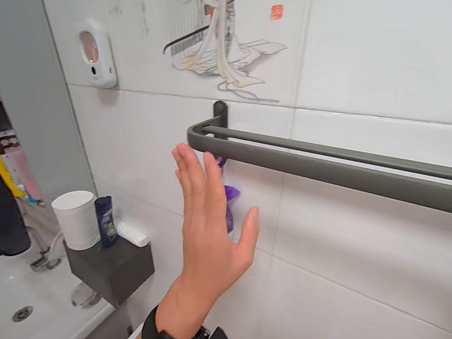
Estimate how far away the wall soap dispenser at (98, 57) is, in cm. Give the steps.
Opposite edges: (89, 18), (105, 88)
Real span ≈ 12.9 cm
Span in pixels = sqrt((105 - 89)^2 + (88 - 18)^2) = 72 px
Focal length ≈ 210 px
Distance from the camera = focal length * real span / span in pixels = 210 * 12.9 / 72 = 37.6 cm
